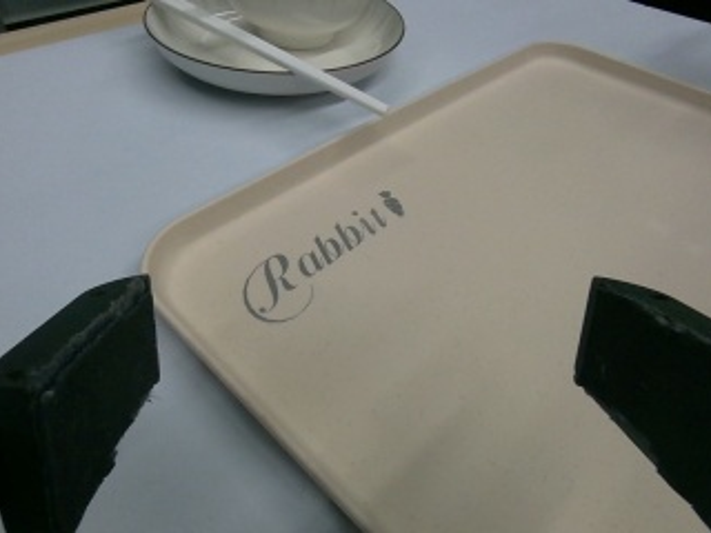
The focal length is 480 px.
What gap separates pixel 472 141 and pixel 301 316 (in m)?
0.173

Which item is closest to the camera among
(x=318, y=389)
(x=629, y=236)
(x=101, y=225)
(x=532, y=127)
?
(x=318, y=389)

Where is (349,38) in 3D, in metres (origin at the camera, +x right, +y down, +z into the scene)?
(-0.005, -0.170, 0.359)

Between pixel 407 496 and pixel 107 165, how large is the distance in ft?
0.744

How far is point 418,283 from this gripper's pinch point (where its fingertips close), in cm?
10.8

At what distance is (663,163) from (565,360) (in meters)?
0.182

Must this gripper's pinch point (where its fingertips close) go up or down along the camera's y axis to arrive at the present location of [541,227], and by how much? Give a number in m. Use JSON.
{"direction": "up", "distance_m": 0.027}

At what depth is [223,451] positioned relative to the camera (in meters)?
0.159

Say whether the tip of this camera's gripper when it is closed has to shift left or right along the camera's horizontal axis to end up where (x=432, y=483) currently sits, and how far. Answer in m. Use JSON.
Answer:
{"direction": "right", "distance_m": 0.023}

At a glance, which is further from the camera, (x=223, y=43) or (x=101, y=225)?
(x=223, y=43)

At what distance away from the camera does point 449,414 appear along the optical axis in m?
0.176

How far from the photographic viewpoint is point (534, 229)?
25.2 cm

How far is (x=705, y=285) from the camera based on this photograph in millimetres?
236

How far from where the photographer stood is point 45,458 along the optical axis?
58 millimetres

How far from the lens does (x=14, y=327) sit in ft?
0.604

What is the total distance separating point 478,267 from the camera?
0.229m

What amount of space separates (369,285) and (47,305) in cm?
13.7

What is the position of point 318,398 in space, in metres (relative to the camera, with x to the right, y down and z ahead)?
(-0.014, 0.048, 0.175)

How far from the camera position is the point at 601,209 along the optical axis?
26.9 centimetres

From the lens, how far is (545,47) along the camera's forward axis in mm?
395

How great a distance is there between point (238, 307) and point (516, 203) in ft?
0.522

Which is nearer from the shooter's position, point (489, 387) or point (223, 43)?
point (489, 387)

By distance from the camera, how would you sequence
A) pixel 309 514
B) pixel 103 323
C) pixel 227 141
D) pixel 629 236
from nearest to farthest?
pixel 103 323 < pixel 309 514 < pixel 629 236 < pixel 227 141

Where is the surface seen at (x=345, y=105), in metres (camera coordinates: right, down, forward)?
(-0.007, -0.109, 0.326)

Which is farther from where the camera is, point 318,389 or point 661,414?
point 318,389

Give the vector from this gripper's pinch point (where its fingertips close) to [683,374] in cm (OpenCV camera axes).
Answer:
(4.7, 0.9, -3.9)

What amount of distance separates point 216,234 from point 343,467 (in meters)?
0.123
